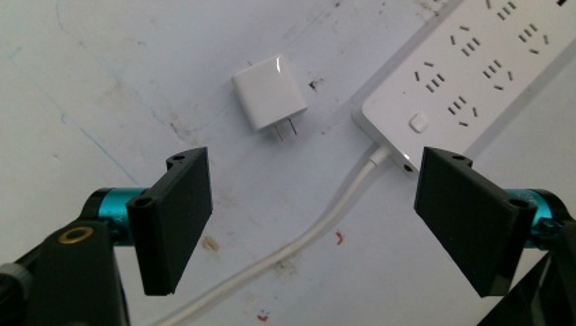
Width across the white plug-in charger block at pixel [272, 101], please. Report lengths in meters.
Around 0.045 meters
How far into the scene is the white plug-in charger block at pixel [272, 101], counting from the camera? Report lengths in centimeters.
Around 23.4 centimeters
